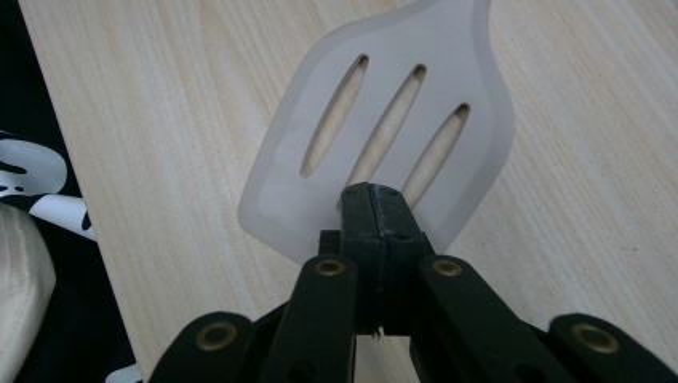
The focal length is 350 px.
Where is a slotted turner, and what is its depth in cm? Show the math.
Location: (424, 40)
Edges: (264, 139), (511, 119)
Span in pixels = √((511 − 264)² + (139 − 119)²) = 248 px
Actual span ≈ 8.5 cm
Depth = focal length × actual span / span in pixels = 350 × 8.5 / 248 = 12.0 cm
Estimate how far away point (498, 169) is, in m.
0.115
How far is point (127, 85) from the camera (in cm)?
13.0
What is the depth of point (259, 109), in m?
0.125
